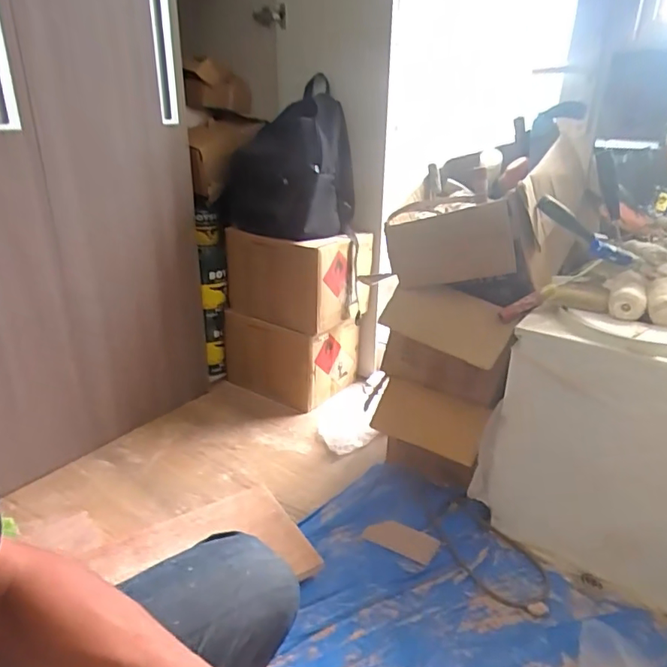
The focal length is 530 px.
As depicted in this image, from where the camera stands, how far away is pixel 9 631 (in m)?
0.350

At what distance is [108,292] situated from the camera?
4.615 ft

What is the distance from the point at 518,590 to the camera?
101.5 cm

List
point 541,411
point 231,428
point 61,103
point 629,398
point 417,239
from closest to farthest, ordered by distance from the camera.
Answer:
point 629,398
point 541,411
point 417,239
point 61,103
point 231,428

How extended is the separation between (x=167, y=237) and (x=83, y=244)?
9.88 inches

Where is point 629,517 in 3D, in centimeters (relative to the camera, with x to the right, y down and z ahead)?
(52.7, 32.9, 94.0)

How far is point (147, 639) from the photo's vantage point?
0.354 m

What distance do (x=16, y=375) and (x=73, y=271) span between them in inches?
11.70

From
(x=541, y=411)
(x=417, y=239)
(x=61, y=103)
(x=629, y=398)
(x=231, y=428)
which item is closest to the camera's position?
(x=629, y=398)

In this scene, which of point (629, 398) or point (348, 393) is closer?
point (629, 398)

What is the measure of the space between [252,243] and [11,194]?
1.902ft

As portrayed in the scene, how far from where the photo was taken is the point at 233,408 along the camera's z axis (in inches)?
64.48

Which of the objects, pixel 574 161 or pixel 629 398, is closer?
pixel 629 398

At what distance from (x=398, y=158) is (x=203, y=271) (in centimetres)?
65.6

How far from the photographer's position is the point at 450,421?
115.9 centimetres

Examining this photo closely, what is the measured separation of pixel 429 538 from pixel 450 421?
249mm

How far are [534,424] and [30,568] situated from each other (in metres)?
0.870

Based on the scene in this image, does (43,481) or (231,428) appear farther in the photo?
(231,428)

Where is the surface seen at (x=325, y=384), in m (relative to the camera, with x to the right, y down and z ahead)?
(-0.024, 0.154, 1.575)

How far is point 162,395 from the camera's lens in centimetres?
157.0

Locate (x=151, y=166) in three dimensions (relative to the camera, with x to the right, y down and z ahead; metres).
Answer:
(-0.498, -0.456, 1.437)

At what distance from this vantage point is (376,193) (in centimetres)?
136.7

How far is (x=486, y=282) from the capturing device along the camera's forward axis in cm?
104.5
